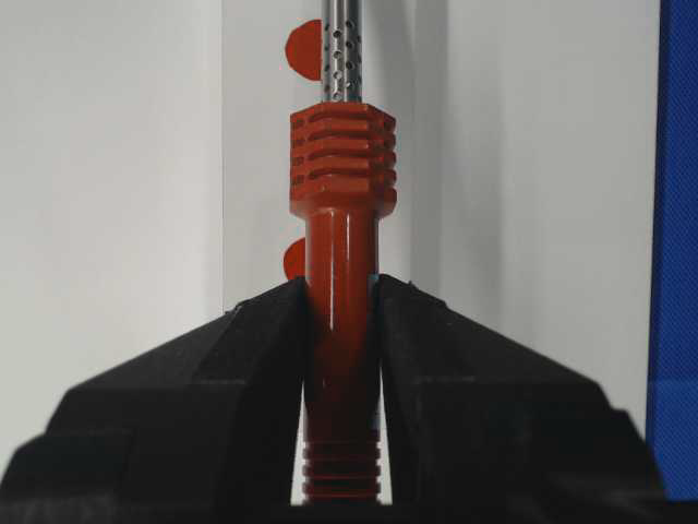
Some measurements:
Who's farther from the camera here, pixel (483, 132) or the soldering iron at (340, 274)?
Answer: Pixel (483, 132).
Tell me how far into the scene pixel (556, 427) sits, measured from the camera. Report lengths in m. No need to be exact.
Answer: Approx. 0.07 m.
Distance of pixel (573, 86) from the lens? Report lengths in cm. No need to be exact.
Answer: Approx. 22 cm.
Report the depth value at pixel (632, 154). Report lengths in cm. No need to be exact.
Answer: Approx. 23 cm.
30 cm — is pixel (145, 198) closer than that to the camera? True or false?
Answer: True.
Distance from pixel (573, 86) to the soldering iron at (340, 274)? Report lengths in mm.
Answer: Approx. 120 mm.
